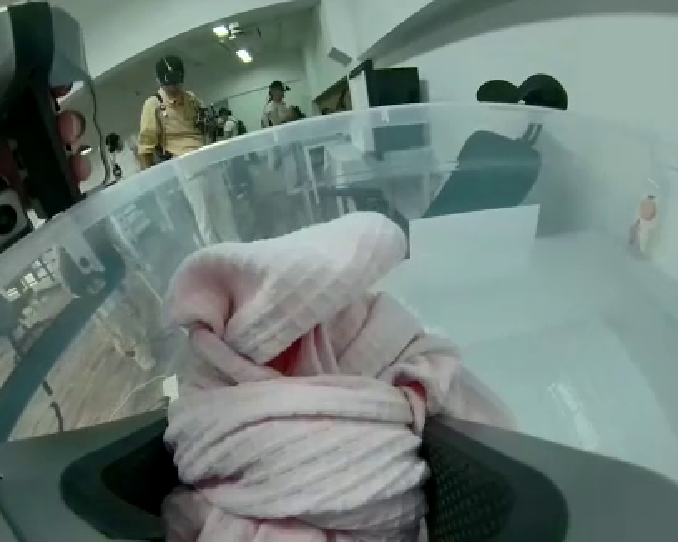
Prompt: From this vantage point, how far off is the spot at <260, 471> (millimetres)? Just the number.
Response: 47

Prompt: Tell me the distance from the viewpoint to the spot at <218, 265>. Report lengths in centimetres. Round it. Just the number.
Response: 8

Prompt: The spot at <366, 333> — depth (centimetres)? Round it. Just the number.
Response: 9

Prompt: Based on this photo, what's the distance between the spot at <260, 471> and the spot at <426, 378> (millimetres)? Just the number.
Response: 55

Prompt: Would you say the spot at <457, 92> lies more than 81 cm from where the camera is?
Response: yes

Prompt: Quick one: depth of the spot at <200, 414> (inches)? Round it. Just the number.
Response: 2

